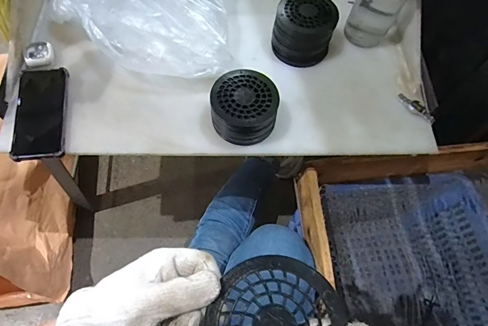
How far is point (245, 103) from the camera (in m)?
0.480
